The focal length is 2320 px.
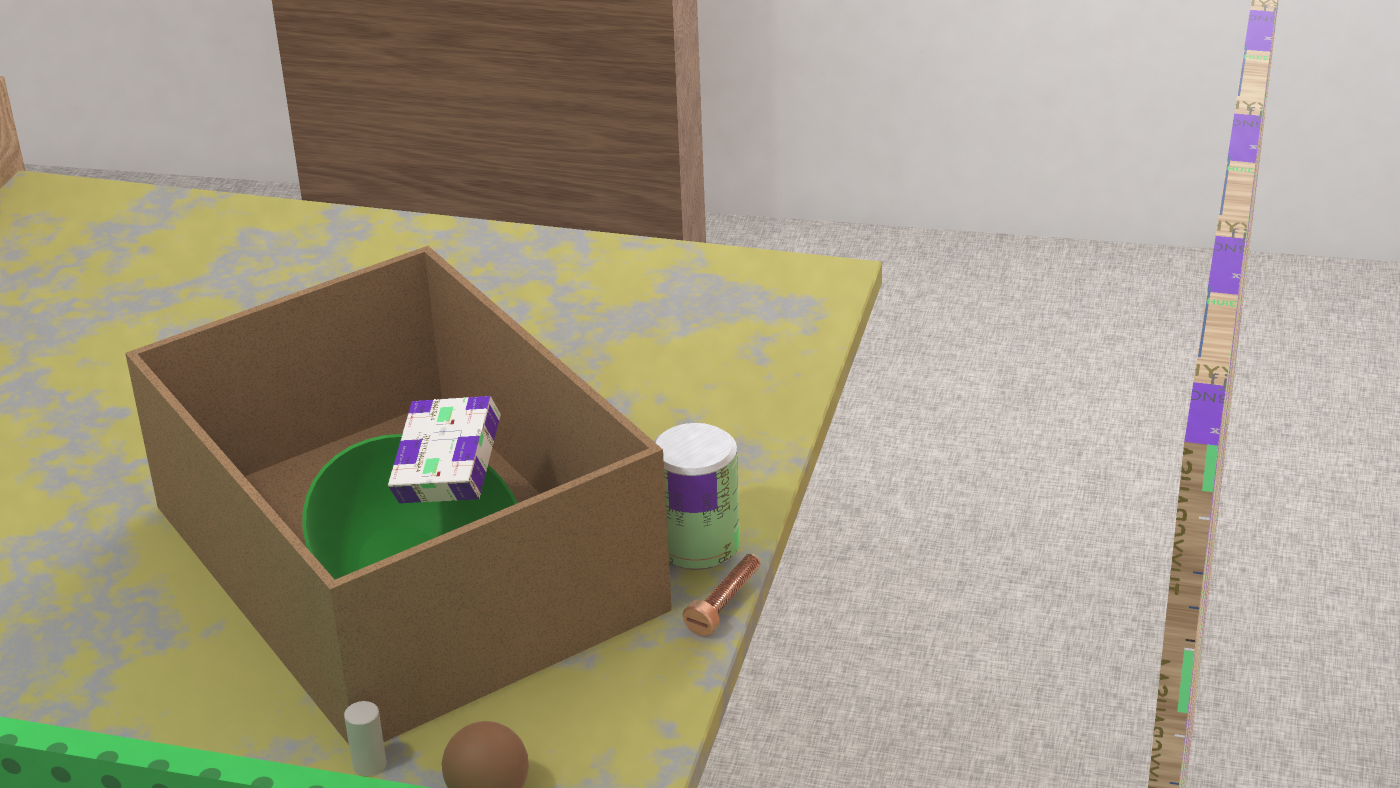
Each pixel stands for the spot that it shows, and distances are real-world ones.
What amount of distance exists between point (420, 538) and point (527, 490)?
0.444ft

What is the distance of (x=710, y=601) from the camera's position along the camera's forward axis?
1.954 metres

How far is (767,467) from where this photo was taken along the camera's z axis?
2.144m

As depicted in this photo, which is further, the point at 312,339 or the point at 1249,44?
the point at 312,339

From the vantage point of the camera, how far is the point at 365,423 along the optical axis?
2207 millimetres

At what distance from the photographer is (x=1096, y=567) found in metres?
3.487

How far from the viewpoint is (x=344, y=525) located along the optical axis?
2001 millimetres

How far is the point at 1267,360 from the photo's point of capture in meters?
3.922

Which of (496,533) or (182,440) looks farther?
(182,440)

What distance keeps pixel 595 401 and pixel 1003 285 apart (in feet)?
7.538

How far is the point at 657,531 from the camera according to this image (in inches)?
75.78

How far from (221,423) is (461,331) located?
23.3 centimetres

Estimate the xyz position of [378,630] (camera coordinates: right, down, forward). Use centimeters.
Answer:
(-24.9, 18.3, 179.9)

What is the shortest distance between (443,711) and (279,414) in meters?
0.398

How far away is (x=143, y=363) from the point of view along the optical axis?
201.3cm

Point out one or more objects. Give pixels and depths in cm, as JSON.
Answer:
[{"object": "cylinder", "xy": [365, 738], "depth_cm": 180.4}, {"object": "ball", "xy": [485, 757], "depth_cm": 175.4}]

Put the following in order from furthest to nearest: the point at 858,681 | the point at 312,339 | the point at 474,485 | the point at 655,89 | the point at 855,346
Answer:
the point at 655,89 > the point at 858,681 > the point at 855,346 > the point at 312,339 > the point at 474,485

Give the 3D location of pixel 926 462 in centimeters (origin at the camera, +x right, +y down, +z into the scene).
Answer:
(36.2, 11.0, 371.8)
